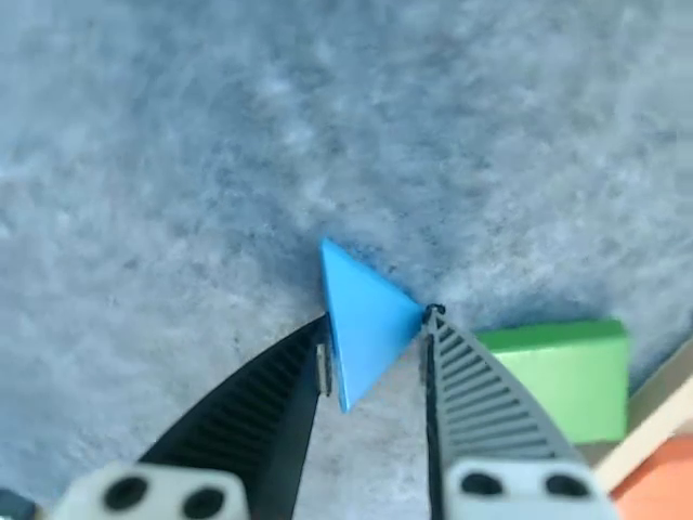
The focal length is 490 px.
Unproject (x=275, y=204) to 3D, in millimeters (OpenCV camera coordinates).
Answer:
(-16, -13, 109)

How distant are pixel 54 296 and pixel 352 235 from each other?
0.078 meters

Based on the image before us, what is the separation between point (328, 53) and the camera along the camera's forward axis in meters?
0.094

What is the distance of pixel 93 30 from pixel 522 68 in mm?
83

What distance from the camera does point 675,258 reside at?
10.8 centimetres

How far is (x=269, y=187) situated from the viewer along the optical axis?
4.22 inches

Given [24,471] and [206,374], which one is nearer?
[206,374]

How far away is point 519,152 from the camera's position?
0.328ft

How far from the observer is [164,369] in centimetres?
13.3

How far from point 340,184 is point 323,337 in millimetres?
37

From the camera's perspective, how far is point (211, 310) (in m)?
0.123

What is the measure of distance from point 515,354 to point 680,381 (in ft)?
0.152

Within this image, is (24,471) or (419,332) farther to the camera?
(24,471)

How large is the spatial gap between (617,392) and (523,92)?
71mm

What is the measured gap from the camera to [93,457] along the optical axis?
151mm

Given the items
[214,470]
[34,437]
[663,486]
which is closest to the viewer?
[214,470]

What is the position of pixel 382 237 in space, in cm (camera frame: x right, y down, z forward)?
(0.8, -0.5, 11.1)

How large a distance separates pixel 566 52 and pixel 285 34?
0.173 feet

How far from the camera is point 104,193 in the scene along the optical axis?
110 millimetres

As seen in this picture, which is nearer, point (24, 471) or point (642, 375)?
point (642, 375)

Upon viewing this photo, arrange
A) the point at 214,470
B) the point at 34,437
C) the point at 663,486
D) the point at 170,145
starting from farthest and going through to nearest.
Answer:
the point at 34,437
the point at 663,486
the point at 170,145
the point at 214,470

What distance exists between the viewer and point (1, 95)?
10.2 cm

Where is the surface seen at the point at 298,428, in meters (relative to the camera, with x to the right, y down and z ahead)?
(-0.010, 0.035, 0.104)
